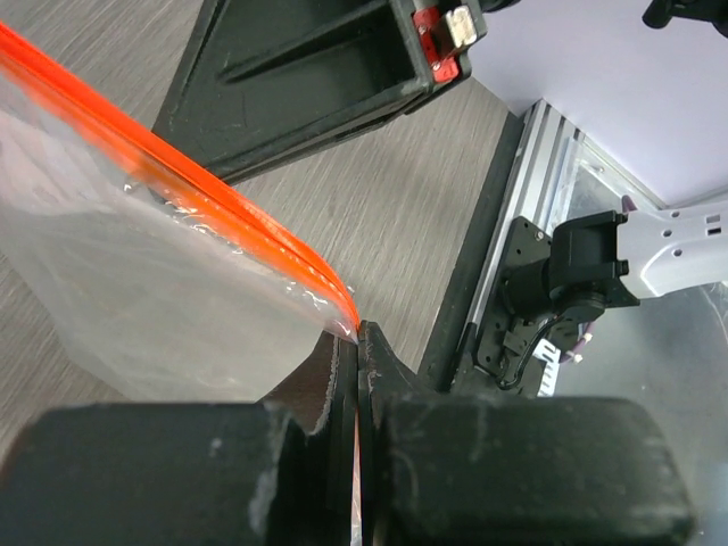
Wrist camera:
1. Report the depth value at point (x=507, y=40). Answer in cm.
57.9cm
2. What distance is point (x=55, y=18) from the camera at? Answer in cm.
36.9cm
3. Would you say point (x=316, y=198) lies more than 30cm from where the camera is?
yes
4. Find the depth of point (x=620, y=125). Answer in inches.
24.6in
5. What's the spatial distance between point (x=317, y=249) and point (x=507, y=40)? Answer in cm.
39.8cm
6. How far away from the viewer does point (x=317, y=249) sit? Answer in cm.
42.0cm
